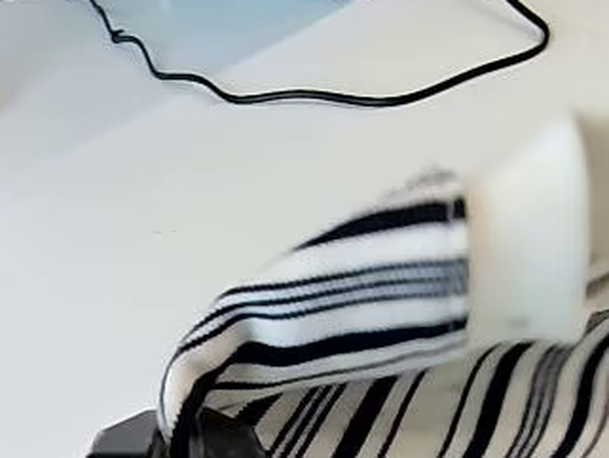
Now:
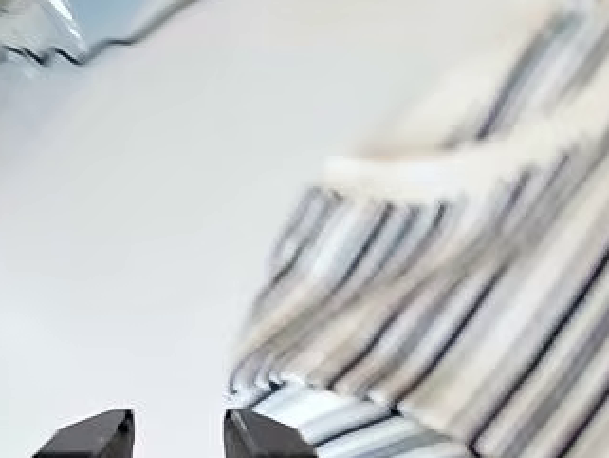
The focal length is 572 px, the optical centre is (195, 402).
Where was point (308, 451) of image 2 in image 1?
on the gripper
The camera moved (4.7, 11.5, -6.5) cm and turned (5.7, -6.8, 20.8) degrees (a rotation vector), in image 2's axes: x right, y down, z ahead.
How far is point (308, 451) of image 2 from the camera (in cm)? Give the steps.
In image 1: it moves with the camera, so can't triangulate
Estimated depth ≈ 7.7 cm
